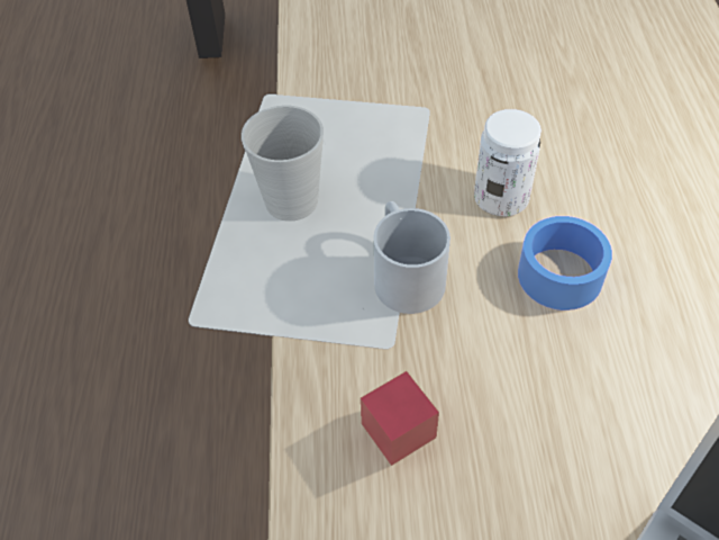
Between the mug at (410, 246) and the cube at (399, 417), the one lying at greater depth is the mug.
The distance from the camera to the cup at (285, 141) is 966 mm.
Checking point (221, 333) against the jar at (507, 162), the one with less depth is the jar at (507, 162).
